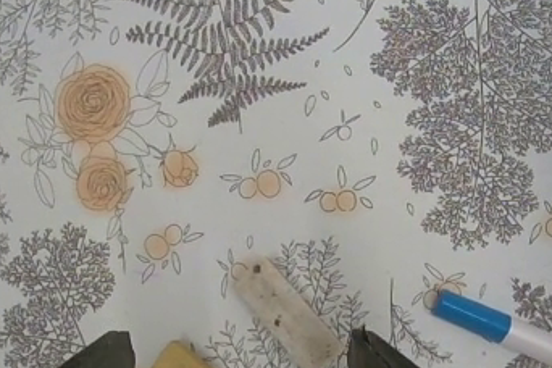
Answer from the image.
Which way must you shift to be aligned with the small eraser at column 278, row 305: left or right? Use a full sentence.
To center on the small eraser at column 278, row 305, the arm must translate right.
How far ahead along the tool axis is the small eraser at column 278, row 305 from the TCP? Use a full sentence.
Moving straight along its axis, the tool tip reaches the level of the small eraser at column 278, row 305 after 8.3 cm.
